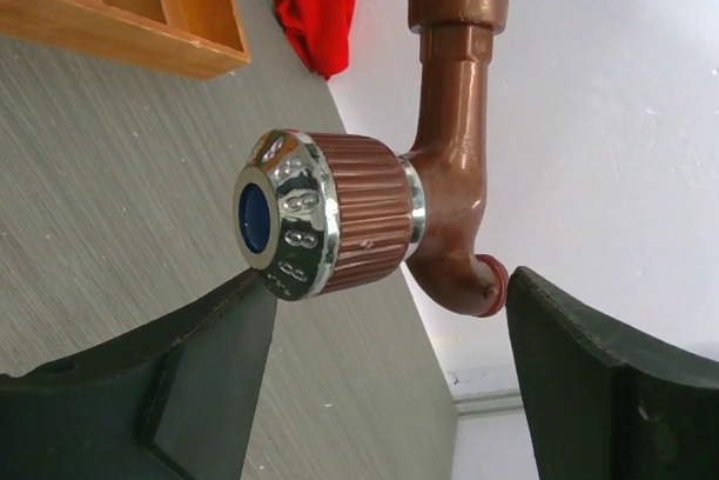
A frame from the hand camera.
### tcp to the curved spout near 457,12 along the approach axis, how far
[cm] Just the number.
4.5

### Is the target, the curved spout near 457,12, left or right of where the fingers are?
right

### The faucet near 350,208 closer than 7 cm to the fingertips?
yes

